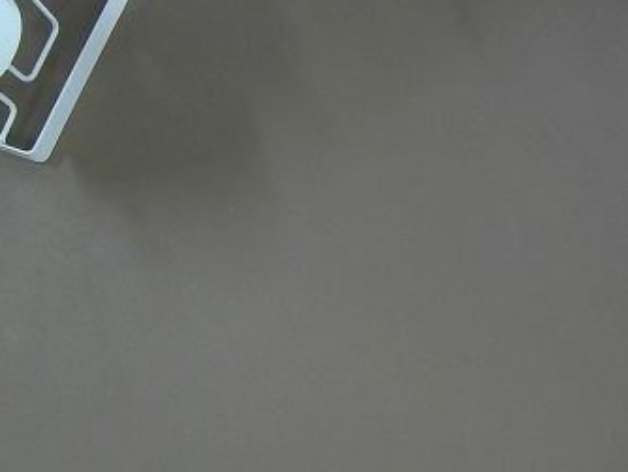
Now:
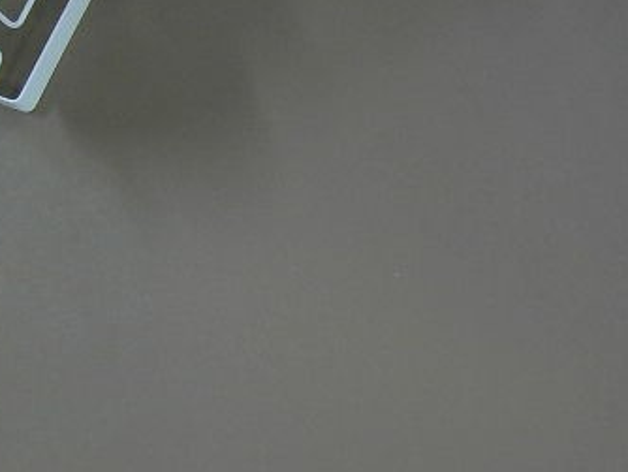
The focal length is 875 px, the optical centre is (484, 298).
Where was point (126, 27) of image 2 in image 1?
[136, 77]
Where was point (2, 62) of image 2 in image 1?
[17, 115]
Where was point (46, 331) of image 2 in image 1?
[61, 376]
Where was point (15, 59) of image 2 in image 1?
[30, 111]
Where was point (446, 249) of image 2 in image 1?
[448, 289]
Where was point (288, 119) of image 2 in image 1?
[293, 165]
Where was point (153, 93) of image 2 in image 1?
[162, 141]
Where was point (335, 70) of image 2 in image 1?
[338, 116]
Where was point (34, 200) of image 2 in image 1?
[49, 247]
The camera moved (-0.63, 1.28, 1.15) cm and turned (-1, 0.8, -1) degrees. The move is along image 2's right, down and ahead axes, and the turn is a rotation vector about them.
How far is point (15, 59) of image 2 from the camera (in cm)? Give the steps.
In image 1: (30, 111)
Lens distortion: small
Without the rotation = (30, 111) rotated by (1, -0.8, 1) degrees = (16, 85)
Parallax in y = 85 − 59 = 26 px
Pixels from centre = 85 − 298 = -213 px
Depth = (focal length × move down − pixels from centre × move ahead) ÷ parallax = (875 × 1.28 − (-213) × 1.15) ÷ 26 = (1120 − (-244.95)) ÷ 26 = 1364.95 ÷ 26 = 52.5 cm
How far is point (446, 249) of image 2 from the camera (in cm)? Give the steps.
In image 1: (448, 289)
Lens distortion: small
Without the rotation = (448, 289) rotated by (1, -0.8, 1) degrees = (436, 273)
Parallax in y = 273 − 249 = 24 px
Pixels from centre = 273 − 298 = -25 px
Depth = (focal length × move down − pixels from centre × move ahead) ÷ parallax = (875 × 1.28 − (-25) × 1.15) ÷ 24 = (1120 − (-28.75)) ÷ 24 = 1148.75 ÷ 24 = 47.9 cm
